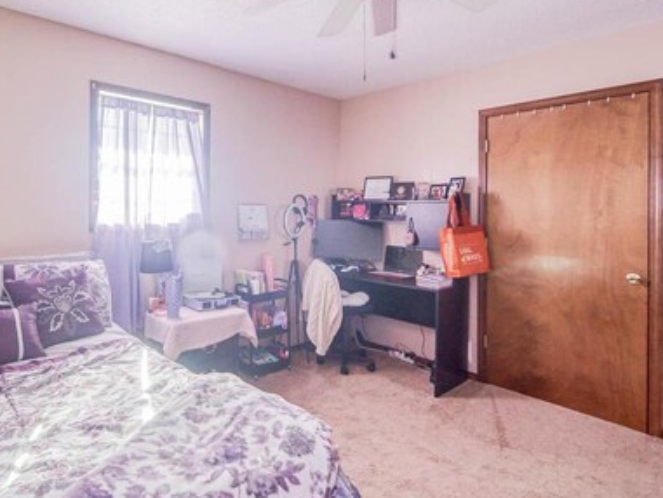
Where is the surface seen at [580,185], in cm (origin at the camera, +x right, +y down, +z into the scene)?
(163, -44, 323)

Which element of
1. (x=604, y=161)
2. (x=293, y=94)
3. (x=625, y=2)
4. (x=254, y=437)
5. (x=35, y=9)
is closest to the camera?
(x=254, y=437)

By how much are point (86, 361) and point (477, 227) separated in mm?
2850

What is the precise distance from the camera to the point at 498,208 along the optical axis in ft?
11.7

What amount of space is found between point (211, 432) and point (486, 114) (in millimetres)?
3299

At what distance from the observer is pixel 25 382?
1491mm

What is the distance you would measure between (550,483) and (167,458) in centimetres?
216

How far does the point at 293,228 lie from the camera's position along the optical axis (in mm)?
4019

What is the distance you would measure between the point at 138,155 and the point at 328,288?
1745 millimetres

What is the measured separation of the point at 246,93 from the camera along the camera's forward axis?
3572mm

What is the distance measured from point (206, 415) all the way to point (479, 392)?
2.82m

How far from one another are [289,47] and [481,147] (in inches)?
67.1

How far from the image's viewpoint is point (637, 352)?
3084 mm

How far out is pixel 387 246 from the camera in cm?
418

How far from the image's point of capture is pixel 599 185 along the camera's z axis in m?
3.16

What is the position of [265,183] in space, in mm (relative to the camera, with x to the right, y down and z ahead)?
(-635, -596, 3764)

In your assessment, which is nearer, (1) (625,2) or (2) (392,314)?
(1) (625,2)

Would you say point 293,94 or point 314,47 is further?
point 293,94

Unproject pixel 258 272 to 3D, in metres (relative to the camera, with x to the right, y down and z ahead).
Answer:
(-0.65, 0.19, 3.51)

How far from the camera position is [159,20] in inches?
96.1

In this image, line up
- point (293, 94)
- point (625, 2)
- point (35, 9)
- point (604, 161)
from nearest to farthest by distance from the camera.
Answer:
point (35, 9) < point (625, 2) < point (604, 161) < point (293, 94)

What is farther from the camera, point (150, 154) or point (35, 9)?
point (150, 154)

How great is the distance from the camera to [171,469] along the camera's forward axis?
2.83ft
